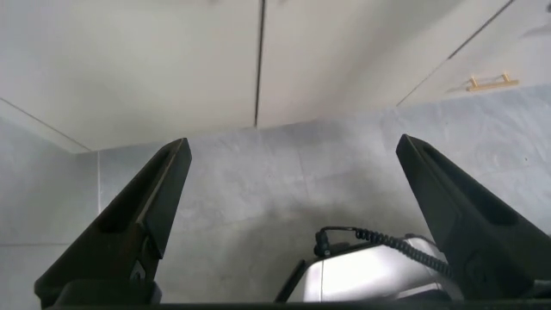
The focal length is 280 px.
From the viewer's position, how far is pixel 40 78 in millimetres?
364

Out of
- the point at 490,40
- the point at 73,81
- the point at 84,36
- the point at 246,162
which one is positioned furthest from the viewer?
the point at 246,162

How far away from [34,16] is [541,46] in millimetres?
876

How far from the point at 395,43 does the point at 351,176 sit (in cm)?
40.9

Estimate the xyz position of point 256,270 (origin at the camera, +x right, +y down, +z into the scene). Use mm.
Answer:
(-41, 282, 701)

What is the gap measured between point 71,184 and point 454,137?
1037 mm

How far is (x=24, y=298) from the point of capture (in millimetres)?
440

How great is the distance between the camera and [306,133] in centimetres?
79.9

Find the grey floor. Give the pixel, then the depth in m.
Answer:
(258, 207), 0.738 m

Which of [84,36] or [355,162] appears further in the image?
[355,162]

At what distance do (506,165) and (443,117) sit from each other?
253 mm

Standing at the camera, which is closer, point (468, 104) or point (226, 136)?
point (226, 136)

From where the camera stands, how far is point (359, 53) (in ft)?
1.532

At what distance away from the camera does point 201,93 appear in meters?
0.479

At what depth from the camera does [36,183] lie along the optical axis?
0.494 m

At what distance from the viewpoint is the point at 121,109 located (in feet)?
1.547

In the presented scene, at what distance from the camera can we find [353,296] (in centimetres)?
49.3

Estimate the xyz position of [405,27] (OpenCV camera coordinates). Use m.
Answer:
(0.204, -0.203, 0.424)
